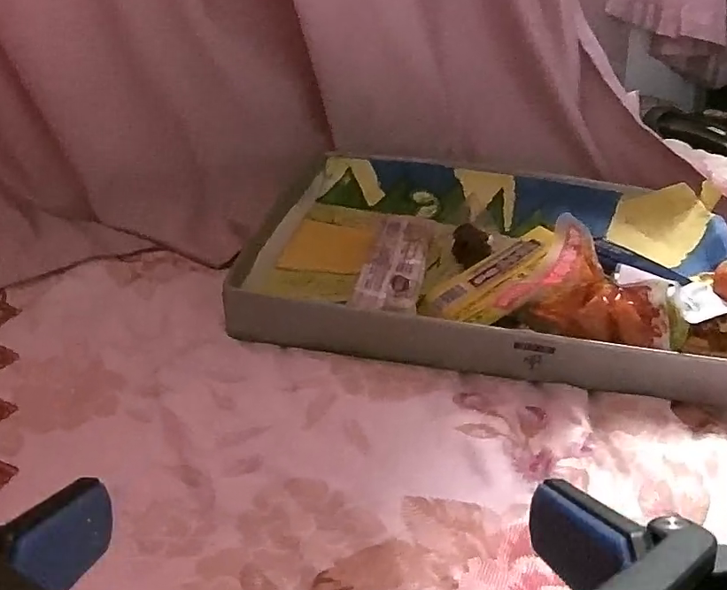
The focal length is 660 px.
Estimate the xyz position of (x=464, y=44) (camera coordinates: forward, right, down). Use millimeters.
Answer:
(572, 95, -231)

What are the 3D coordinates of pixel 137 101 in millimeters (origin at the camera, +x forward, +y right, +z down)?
(503, -184, -162)

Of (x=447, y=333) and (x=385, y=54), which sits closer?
(x=447, y=333)

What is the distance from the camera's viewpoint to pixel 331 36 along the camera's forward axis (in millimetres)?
526

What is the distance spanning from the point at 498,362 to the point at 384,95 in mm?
302

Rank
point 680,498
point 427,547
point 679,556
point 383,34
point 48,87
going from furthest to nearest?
point 383,34 → point 48,87 → point 680,498 → point 427,547 → point 679,556

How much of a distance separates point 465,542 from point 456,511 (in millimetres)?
19

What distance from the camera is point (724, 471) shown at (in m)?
0.307

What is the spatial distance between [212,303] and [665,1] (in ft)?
2.454

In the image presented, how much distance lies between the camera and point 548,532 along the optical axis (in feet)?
0.426

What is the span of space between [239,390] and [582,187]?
0.367 meters

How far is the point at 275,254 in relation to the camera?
478 mm

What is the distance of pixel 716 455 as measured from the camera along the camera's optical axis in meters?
0.317

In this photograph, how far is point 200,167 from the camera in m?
0.563

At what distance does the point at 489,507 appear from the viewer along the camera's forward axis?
0.288 metres

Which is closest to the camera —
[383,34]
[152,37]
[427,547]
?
[427,547]

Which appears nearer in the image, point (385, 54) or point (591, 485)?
point (591, 485)

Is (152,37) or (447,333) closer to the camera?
(447,333)

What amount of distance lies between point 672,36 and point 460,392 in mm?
706

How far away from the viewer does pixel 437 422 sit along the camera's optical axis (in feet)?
1.115

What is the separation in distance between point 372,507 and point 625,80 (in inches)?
31.97

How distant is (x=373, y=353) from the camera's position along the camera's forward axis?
0.384m

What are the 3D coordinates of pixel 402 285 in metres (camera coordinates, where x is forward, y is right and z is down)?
(0.401, 0.024, -0.006)
